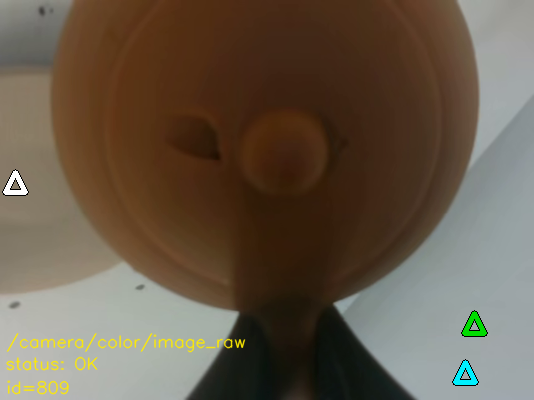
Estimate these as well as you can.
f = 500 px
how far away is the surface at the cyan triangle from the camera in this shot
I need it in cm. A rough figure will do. 38 centimetres.
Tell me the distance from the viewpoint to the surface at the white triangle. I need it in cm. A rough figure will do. 18 centimetres.
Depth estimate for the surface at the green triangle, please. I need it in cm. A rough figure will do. 37 centimetres.
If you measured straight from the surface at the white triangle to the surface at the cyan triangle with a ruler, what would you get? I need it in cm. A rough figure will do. 33 centimetres.
